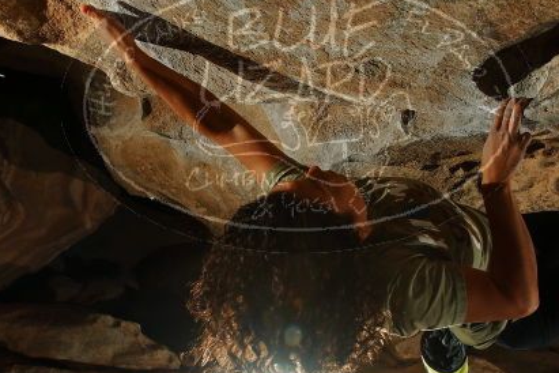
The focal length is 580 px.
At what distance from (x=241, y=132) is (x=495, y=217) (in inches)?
39.4

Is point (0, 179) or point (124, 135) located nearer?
point (124, 135)

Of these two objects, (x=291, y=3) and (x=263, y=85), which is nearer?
(x=291, y=3)

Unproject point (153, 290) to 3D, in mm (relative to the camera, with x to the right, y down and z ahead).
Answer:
(-1133, 942, 5210)

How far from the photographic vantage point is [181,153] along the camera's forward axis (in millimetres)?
3347

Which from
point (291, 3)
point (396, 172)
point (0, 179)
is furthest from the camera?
point (0, 179)

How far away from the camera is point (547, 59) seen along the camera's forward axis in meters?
1.71

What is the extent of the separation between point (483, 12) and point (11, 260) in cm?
450

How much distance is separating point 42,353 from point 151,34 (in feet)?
11.8

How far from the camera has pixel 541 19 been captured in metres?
1.56

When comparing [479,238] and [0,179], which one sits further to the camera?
[0,179]

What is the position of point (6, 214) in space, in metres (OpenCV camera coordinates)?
(-2.12, 0.23, 4.60)

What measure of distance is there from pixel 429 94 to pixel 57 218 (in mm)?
3632

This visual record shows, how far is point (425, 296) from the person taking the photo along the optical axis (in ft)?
5.76

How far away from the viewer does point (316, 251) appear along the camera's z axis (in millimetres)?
1869

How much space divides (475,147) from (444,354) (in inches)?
38.2

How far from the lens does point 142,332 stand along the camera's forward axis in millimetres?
4998

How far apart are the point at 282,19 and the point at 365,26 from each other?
0.80ft

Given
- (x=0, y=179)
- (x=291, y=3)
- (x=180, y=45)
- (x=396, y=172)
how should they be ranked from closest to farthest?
(x=291, y=3) < (x=180, y=45) < (x=396, y=172) < (x=0, y=179)

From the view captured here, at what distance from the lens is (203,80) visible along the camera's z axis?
2.30 metres

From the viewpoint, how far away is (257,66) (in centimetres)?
214

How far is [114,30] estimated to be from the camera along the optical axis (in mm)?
2089

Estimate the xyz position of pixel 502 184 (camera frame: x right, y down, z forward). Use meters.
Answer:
(0.64, 0.00, 1.66)
